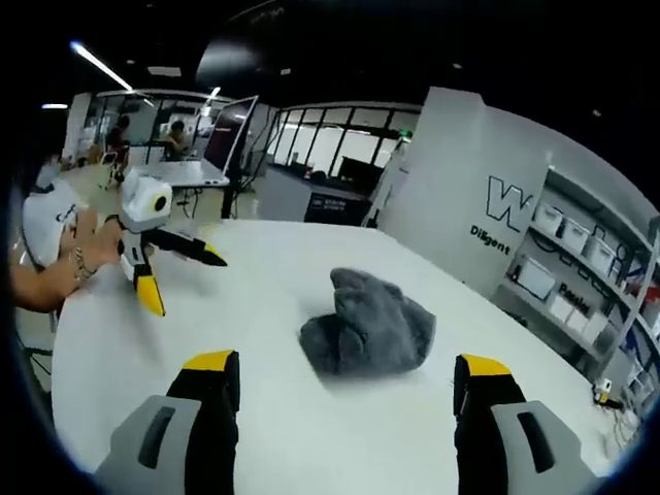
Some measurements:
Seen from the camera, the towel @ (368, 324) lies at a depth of 27 cm.
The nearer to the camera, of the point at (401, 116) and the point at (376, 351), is the point at (376, 351).
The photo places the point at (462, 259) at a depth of 231 cm.
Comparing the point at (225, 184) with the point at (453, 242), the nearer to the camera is the point at (225, 184).
